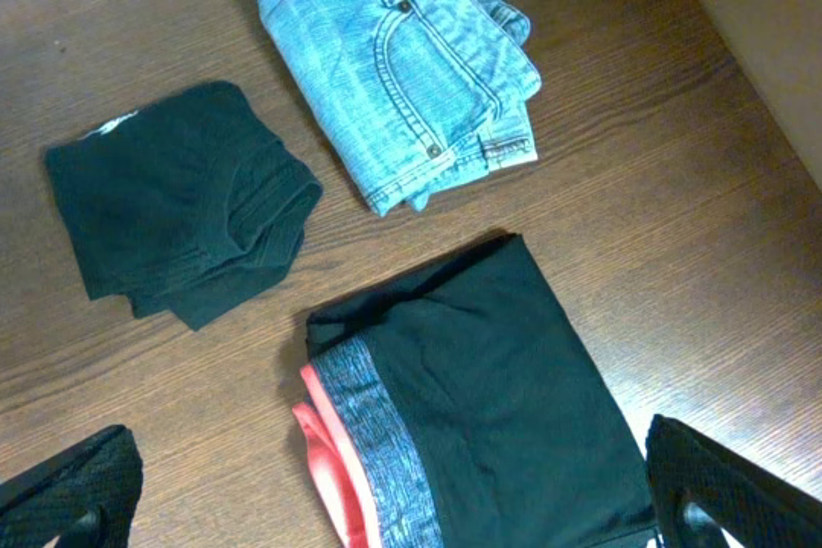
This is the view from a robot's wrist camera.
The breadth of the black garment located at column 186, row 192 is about 6.4 inches.
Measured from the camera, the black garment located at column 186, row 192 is 13.2 inches away.
